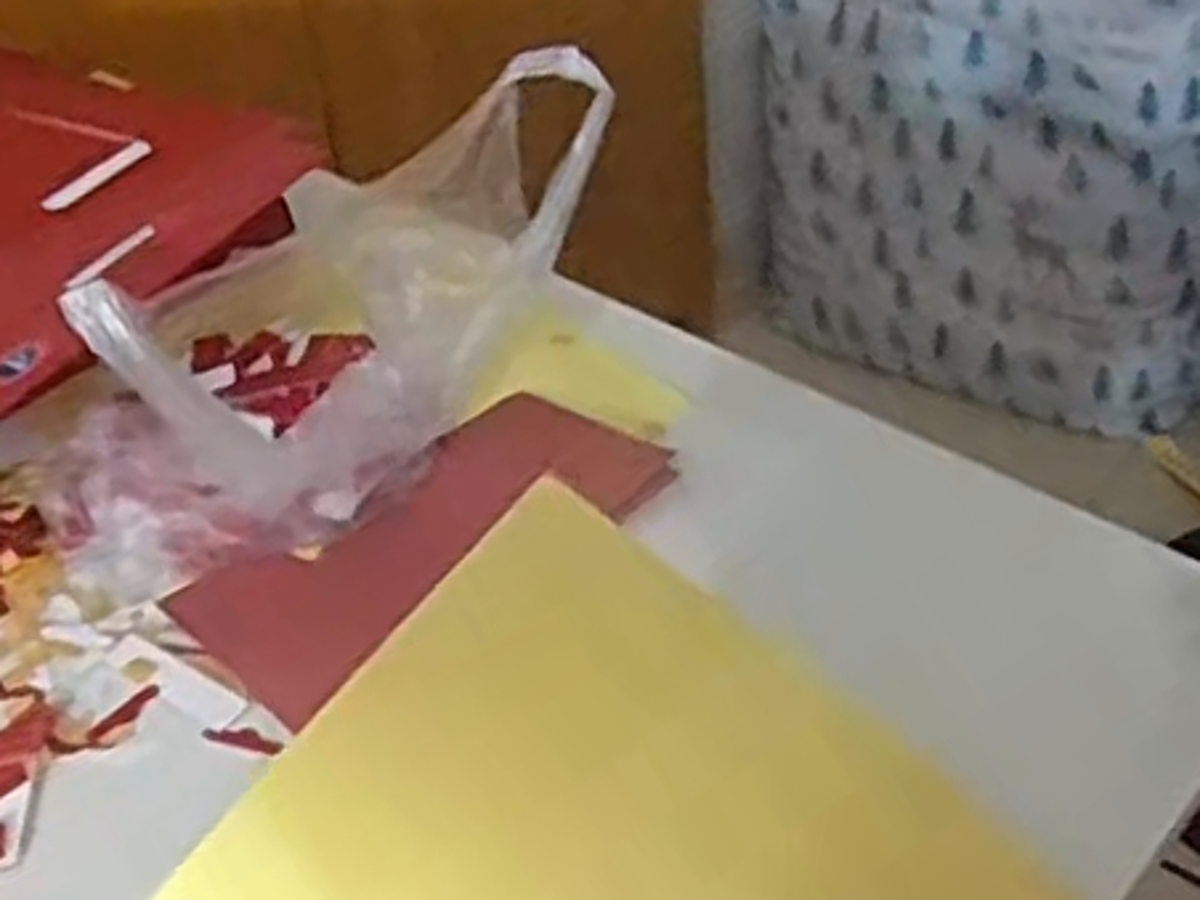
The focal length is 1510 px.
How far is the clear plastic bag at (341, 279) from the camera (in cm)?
57.0
